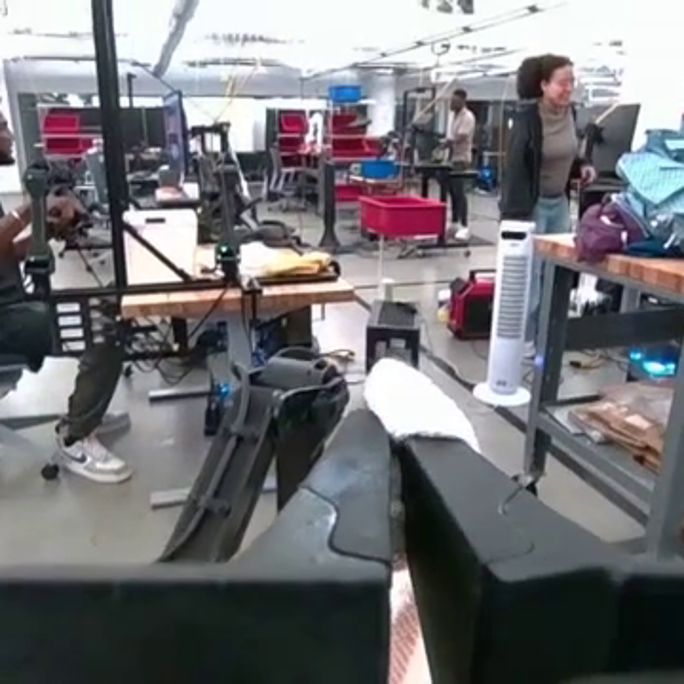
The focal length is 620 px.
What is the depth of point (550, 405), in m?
2.100
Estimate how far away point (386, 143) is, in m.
5.756
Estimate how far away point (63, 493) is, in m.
2.323
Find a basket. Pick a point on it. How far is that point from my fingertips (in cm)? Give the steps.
Where the fingertips would meet: pixel (382, 444), depth ≈ 10.9 cm
Basket: pixel (399, 215), depth ≈ 442.9 cm
Ahead = object depth - fingertip depth = 442.9 - 10.9 = 432.0 cm
Right of the fingertips ≈ 54.6 cm
Down from the fingertips ≈ -90.9 cm
Straight-line distance = sqrt(ahead^2 + right^2 + down^2) = sqrt(432.0^2 + 54.6^2 + (-90.9)^2) = 444.8 cm
